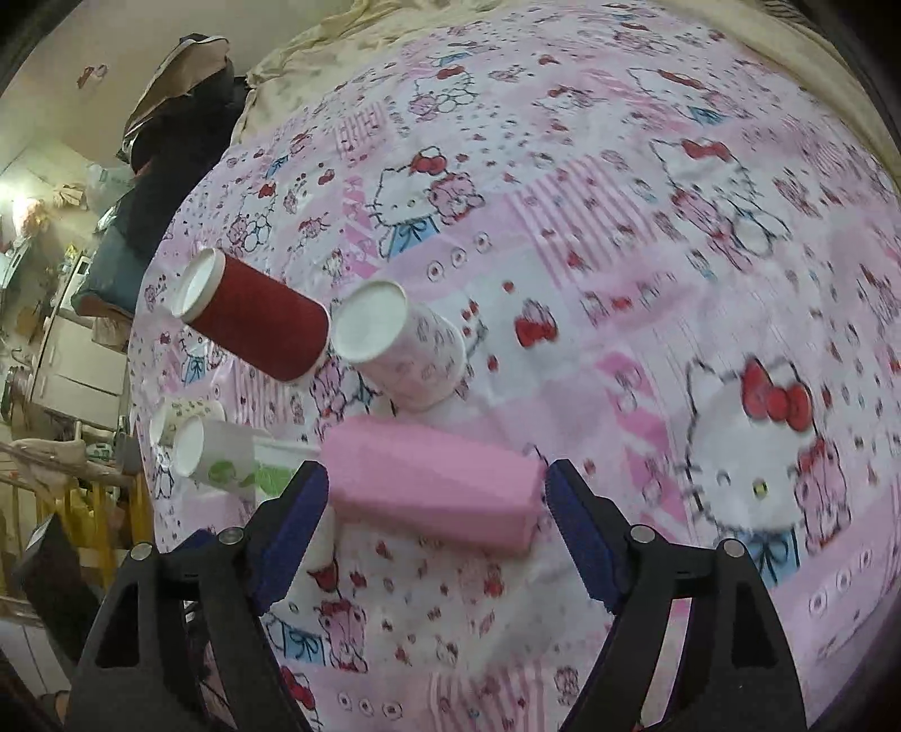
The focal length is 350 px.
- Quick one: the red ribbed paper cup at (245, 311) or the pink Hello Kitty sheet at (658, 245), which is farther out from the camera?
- The red ribbed paper cup
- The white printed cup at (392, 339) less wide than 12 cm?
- Yes
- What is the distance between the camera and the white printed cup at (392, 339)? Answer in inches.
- 7.0 in
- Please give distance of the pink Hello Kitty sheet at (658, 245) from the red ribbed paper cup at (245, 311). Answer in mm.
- 284 mm
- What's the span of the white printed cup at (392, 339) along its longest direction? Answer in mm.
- 90 mm
